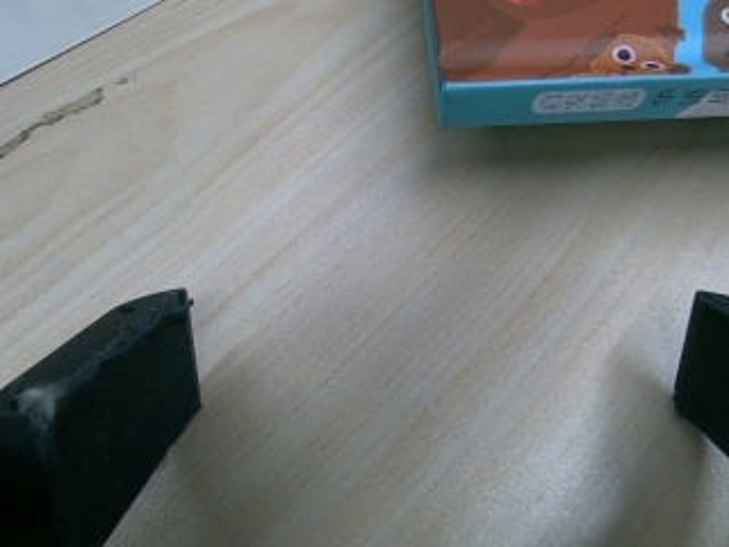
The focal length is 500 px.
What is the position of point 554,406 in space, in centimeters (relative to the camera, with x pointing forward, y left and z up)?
(9.4, -3.7, -2.6)

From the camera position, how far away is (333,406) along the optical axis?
9.6cm

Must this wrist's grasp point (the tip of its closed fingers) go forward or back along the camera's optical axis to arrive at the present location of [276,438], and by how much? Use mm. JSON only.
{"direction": "back", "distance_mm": 19}

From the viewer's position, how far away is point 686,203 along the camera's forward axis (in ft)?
0.37

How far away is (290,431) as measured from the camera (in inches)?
3.72

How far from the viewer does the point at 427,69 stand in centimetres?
13.7

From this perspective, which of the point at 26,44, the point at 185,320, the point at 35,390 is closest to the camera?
the point at 35,390

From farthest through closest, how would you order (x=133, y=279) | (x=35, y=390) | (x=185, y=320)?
(x=133, y=279) > (x=185, y=320) > (x=35, y=390)

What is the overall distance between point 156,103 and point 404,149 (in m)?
0.07

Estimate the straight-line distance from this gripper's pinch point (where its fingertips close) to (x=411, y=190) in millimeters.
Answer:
29

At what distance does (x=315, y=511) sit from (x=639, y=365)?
0.226 ft

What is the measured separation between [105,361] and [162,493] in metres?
0.04

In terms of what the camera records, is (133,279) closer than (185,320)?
No

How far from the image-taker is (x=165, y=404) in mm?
75

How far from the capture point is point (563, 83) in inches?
3.30

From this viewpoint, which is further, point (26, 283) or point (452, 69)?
point (26, 283)

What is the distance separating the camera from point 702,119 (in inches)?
4.89

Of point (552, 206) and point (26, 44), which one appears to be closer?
point (552, 206)

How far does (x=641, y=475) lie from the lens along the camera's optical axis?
0.09 meters

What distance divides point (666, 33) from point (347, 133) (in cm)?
7.3

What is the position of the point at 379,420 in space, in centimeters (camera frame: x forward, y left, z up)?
(9.5, -0.3, -2.8)

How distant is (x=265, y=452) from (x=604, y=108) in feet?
0.29

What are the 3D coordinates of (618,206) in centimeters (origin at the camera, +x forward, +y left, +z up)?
(11.4, -6.0, 1.6)

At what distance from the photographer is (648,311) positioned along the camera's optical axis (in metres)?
0.10

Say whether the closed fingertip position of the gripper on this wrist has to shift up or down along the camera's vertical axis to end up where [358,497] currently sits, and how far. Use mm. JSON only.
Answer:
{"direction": "down", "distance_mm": 33}

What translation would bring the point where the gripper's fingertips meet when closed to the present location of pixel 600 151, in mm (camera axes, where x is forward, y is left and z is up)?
(8, -44, 38)

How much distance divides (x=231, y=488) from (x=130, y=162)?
0.08m
